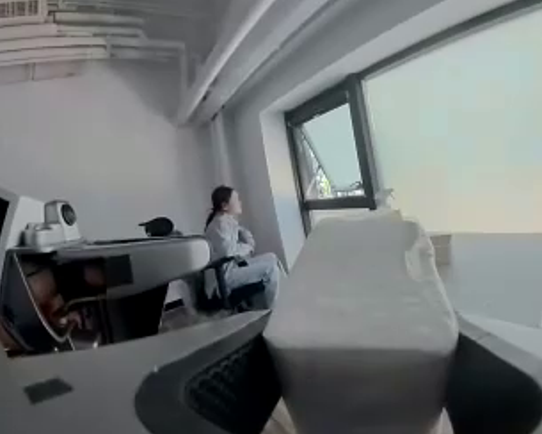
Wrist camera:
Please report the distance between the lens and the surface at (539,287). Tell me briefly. Approximately 394mm.
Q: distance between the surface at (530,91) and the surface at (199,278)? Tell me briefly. About 2146mm.
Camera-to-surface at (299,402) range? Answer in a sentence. It's 97mm away.
